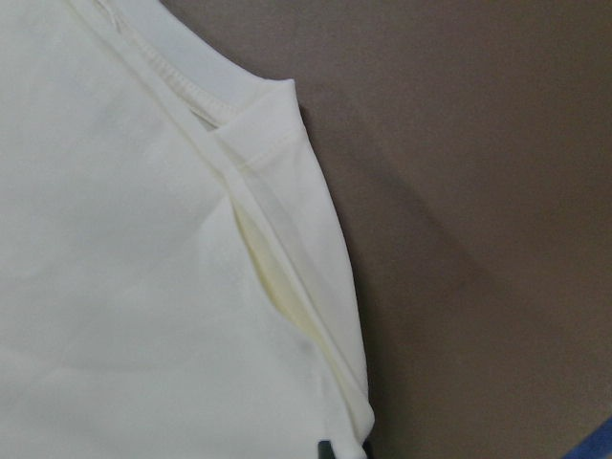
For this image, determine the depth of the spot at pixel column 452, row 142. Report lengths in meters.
Maybe 0.190 meters.
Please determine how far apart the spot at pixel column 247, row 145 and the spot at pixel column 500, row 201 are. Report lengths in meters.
0.113 meters
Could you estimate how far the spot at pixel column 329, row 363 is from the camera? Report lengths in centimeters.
It's roughly 17.3 centimeters from the lens.
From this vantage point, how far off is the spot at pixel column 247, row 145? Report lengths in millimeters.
It's about 203 millimeters away.
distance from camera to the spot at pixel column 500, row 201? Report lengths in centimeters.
I'd say 18.7 centimeters.
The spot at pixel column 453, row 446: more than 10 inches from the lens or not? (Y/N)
N
